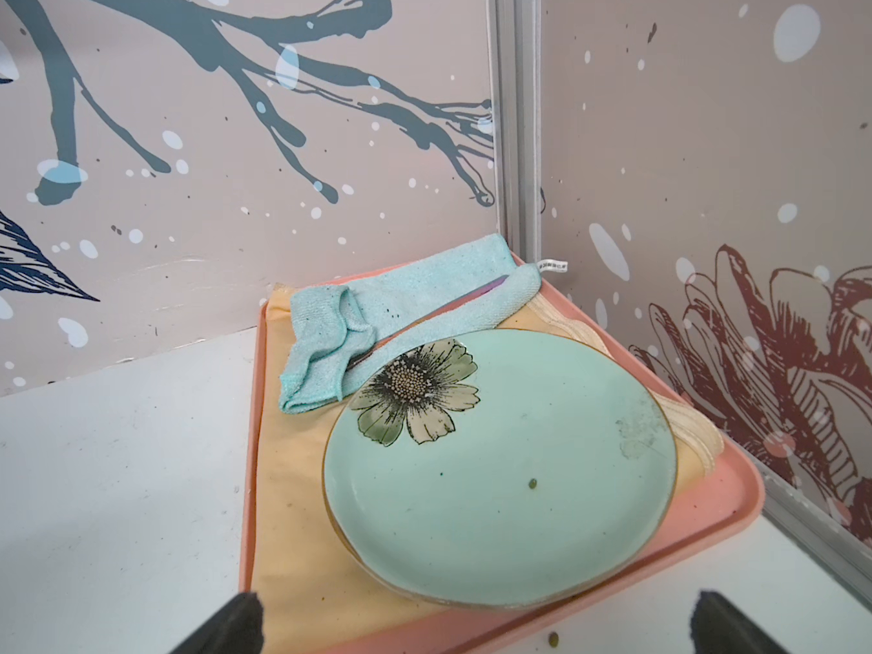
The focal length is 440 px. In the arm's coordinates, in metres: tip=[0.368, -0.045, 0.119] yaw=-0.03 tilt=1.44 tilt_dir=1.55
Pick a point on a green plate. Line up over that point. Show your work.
Green plate: pixel (494, 474)
Going straight down, the gripper lands: below the picture
Gap right in the picture ≈ 0.005 m
Gap up in the picture ≈ 0.123 m
Picture right, in the arm's axes = (cos(yaw), sin(yaw)) = (cos(-0.03), sin(-0.03)) = (1.000, -0.030)
Picture up, in the arm's axes = (-sin(yaw), cos(yaw)) = (0.030, 1.000)
Move = gap right * picture right + gap up * picture up = 0.005 * (1.000, -0.030) + 0.123 * (0.030, 1.000) = (0.009, 0.123) m
Goal = tip + move = (0.368, -0.045) + (0.009, 0.123) = (0.377, 0.078) m
Distance to move = sqrt(0.009^2 + 0.123^2) = 0.123 m
Lined up before moving (within 0.02 m)? 0.123 >= 0.02, so no
